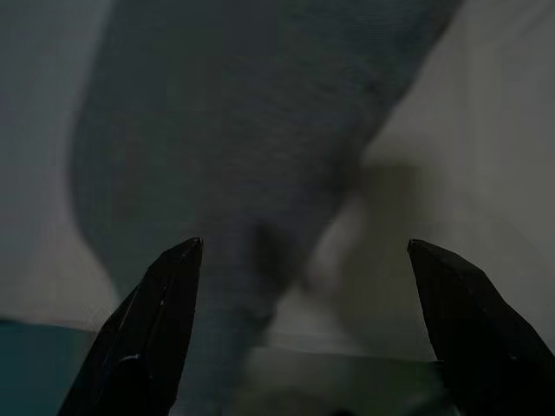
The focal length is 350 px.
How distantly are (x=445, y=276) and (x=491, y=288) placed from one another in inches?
0.43

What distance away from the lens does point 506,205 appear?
22.1 centimetres

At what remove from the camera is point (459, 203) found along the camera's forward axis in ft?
0.762

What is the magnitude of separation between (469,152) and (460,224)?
50mm

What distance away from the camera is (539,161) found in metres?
0.217

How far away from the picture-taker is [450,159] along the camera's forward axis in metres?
0.239

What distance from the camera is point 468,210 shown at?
229mm

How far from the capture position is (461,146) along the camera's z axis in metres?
0.238

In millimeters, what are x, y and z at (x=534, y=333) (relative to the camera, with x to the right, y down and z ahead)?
(51, 26, 70)

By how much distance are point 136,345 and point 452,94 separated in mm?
253

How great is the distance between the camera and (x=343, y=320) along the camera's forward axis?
0.871 ft

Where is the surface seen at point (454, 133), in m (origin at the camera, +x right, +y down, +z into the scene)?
(0.121, -0.048, 0.241)

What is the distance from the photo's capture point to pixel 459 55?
0.245m

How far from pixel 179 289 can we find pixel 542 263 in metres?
0.217

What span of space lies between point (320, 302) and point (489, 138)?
160 mm

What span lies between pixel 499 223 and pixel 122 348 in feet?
0.754

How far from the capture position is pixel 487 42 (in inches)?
9.54

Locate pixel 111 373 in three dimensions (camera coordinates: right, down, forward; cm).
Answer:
(-3.0, 3.1, 6.3)
